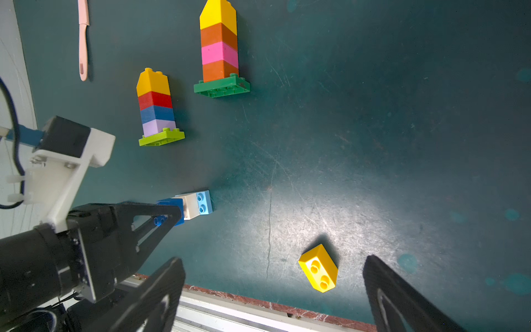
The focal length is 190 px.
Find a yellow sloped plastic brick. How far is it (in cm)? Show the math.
Pixel: (220, 13)
Edge pixels: (202, 12), (236, 18)
Apparent span = sqrt((236 - 202)**2 + (18 - 12)**2) = 35 px
True span ~ 4.0 cm
Distance from the camera = focal length * true span / apparent span = 190 * 4.0 / 35 = 21.7 cm
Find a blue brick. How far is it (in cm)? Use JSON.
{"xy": [203, 195], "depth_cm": 27.3}
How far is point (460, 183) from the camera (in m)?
0.16
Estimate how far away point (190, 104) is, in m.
0.28
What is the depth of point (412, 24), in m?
0.17
